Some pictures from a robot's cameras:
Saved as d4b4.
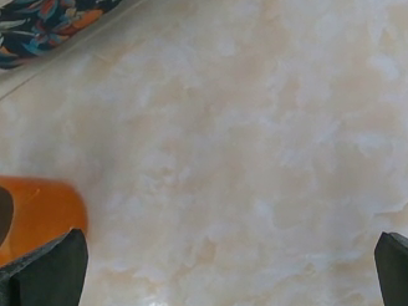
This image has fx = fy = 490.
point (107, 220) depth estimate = 408 millimetres
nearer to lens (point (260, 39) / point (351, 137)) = point (351, 137)
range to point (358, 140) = 338 millimetres
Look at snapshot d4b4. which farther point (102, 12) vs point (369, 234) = point (102, 12)
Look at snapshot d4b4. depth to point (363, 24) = 363 millimetres
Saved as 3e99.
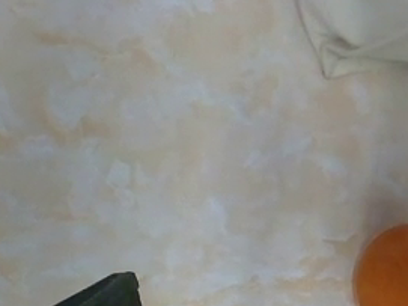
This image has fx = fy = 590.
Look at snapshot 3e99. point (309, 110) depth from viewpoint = 417 millimetres
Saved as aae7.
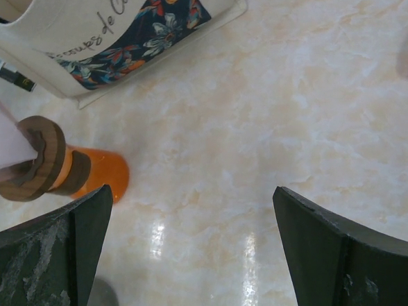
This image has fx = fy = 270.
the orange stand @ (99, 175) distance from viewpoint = 365 millimetres
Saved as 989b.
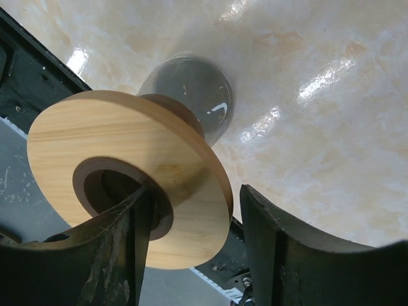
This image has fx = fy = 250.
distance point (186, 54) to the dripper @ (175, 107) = 88 millimetres
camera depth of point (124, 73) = 255 millimetres
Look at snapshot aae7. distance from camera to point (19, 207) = 480 millimetres
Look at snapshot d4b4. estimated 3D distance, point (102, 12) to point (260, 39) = 136 millimetres
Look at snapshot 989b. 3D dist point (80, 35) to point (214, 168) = 221 millimetres
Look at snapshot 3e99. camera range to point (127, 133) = 391 millimetres
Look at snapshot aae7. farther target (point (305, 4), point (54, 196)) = point (54, 196)
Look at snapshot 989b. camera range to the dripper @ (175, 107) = 163 millimetres
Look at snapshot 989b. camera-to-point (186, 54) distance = 227 millimetres
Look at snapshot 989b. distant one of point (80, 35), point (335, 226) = point (335, 226)
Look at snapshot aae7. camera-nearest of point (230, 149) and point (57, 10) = point (57, 10)
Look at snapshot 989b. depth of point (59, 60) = 267 millimetres
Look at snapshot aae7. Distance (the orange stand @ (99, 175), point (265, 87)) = 257 millimetres
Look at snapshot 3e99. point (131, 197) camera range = 385 millimetres
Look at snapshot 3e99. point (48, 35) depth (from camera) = 393 millimetres
